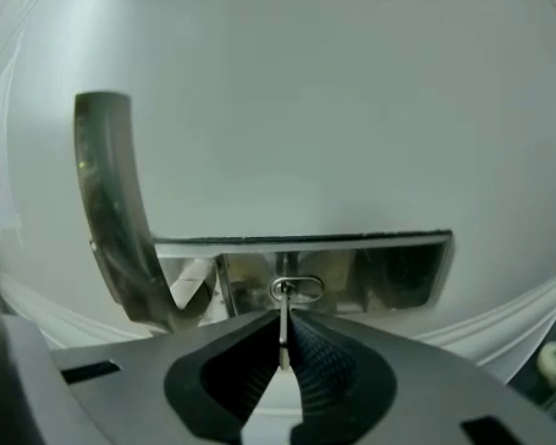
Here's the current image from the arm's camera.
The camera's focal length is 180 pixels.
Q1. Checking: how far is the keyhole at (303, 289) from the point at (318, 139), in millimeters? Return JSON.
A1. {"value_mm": 102}

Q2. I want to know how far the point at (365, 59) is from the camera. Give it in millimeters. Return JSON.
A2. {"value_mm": 86}

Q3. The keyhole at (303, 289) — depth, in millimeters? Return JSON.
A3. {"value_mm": 130}

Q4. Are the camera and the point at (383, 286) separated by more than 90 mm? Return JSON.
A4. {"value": true}

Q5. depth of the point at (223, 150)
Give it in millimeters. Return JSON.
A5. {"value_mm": 109}

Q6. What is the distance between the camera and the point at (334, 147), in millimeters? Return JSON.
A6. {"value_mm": 105}

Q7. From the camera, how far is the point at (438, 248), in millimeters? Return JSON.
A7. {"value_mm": 114}

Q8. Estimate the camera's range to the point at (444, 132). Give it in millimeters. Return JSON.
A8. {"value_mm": 95}

